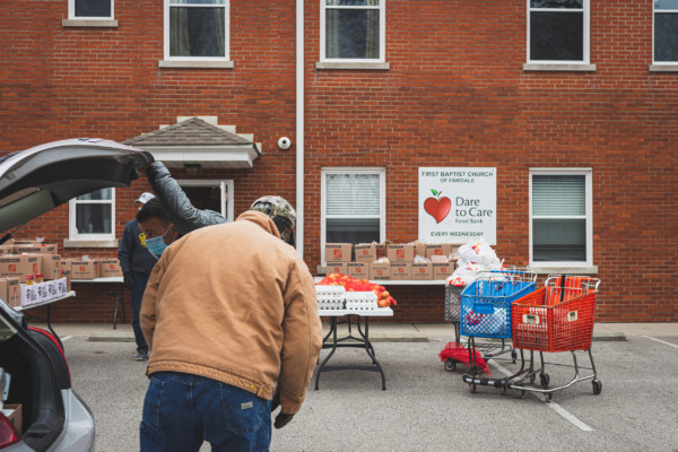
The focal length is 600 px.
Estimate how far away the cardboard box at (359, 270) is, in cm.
1060.9
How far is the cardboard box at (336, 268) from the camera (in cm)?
1061.7
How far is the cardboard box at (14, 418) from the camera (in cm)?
289.3
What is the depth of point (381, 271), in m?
10.58
